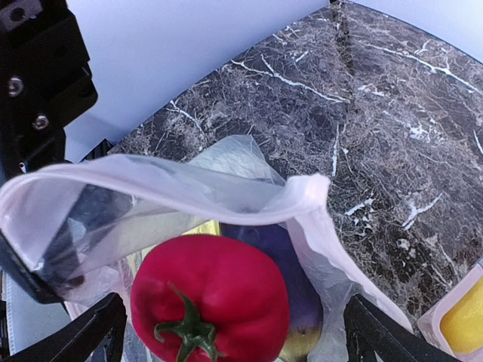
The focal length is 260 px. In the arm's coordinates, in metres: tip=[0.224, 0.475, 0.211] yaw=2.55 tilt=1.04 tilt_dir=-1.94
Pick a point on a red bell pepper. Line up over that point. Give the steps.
Red bell pepper: pixel (211, 294)
Where the gripper would land: (238, 312)
Gap right in the image: about -0.009 m
Gap up in the image: about 0.007 m
Image right, in the arm's axes = (cos(yaw), sin(yaw)) = (cos(2.55), sin(2.55)) = (-0.830, 0.558)
Image up, in the arm's axes = (-sin(yaw), cos(yaw)) = (-0.558, -0.830)
Move = gap right * image right + gap up * image up = -0.009 * (-0.830, 0.558) + 0.007 * (-0.558, -0.830) = (0.004, -0.011) m
New position = tip + move = (0.224, 0.475) + (0.004, -0.011) = (0.228, 0.464) m
Distance to move = sqrt(0.004^2 + (-0.011)^2) = 0.012 m
Already lined up (within 0.02 m)? 0.012 < 0.02, so yes
